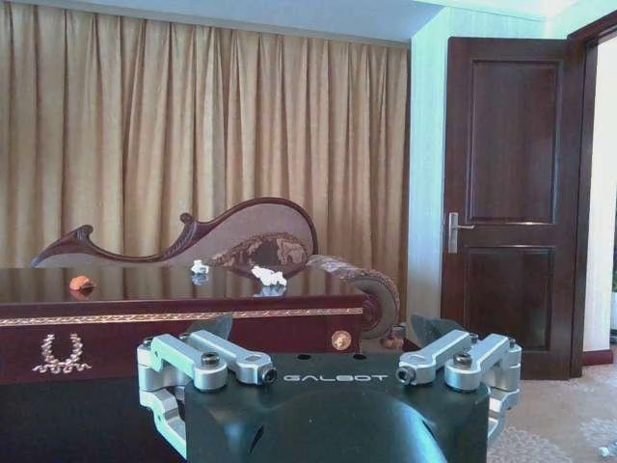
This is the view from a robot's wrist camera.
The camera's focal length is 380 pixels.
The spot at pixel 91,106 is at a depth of 2.6 meters.
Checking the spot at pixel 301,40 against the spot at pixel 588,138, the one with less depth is the spot at pixel 588,138.
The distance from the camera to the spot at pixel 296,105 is 2.9 meters.
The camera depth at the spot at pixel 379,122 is 3.1 meters.
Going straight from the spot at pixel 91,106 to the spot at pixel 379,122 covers 2.2 meters.
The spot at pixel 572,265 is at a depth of 2.2 meters.
